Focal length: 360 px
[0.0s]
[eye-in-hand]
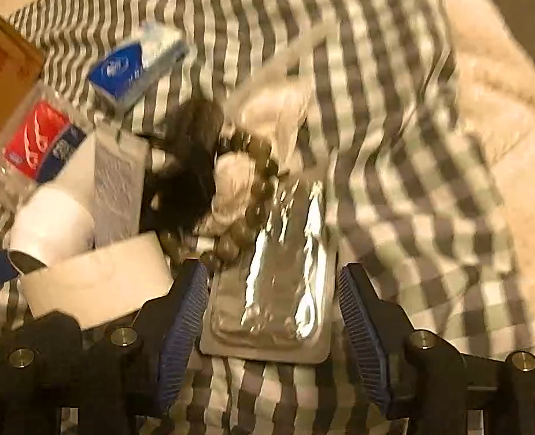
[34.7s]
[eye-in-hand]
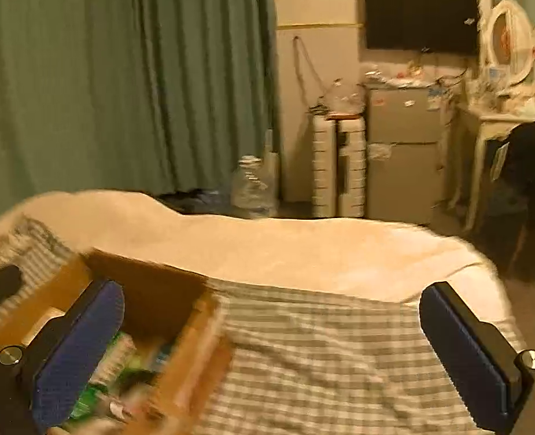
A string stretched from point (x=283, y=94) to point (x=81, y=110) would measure 1.250 meters.
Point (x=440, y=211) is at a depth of 2.145 meters.
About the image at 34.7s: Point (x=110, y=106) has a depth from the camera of 1.938 meters.
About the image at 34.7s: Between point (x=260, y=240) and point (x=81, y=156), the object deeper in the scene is point (x=81, y=156).
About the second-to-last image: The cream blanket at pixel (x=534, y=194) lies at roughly 0.156 meters from the camera.
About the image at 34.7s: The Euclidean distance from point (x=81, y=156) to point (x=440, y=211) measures 2.175 meters.
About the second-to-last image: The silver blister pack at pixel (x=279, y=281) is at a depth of 0.163 meters.
